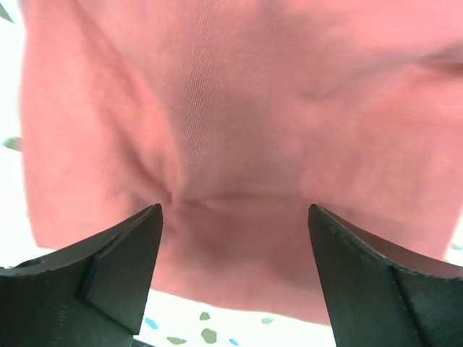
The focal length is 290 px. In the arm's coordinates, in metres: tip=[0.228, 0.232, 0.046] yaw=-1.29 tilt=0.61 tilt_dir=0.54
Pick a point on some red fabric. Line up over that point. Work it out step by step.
Red fabric: at (235, 113)
Going straight down, the gripper lands at: (240, 200)
Error right in the picture ≈ 0.000 m
Error up in the picture ≈ 0.050 m
Picture right, in the arm's axes = (cos(yaw), sin(yaw)) = (cos(-1.29), sin(-1.29)) = (0.277, -0.961)
Picture up, in the arm's axes = (-sin(yaw), cos(yaw)) = (0.961, 0.277)
Move = error right × picture right + error up × picture up = 0.000 × (0.277, -0.961) + 0.050 × (0.961, 0.277) = (0.048, 0.014) m
Target = tip + move = (0.228, 0.232) + (0.048, 0.014) = (0.276, 0.246) m
Length of the move = √(0.048² + 0.014²) = 0.050 m
Lined up before the move (within 0.02 m)? 0.050 ≥ 0.02, so no
